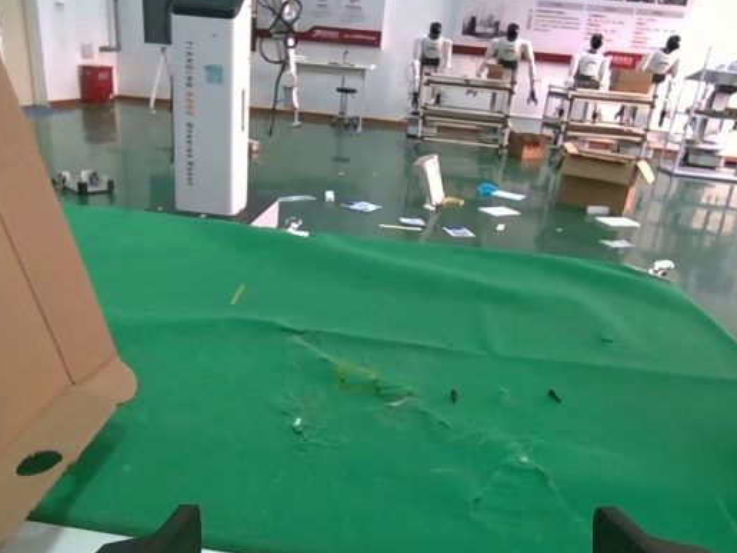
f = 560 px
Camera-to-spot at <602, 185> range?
It's roughly 4.36 m from the lens.

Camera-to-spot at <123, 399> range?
It's roughly 0.41 m from the lens.

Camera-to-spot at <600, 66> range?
It's roughly 6.47 m from the lens.

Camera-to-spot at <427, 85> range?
It's roughly 7.02 m from the lens.

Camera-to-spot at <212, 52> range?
It's roughly 2.28 m from the lens.

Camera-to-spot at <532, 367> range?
It's roughly 0.54 m from the lens.

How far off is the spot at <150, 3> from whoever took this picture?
About 7.37 m.

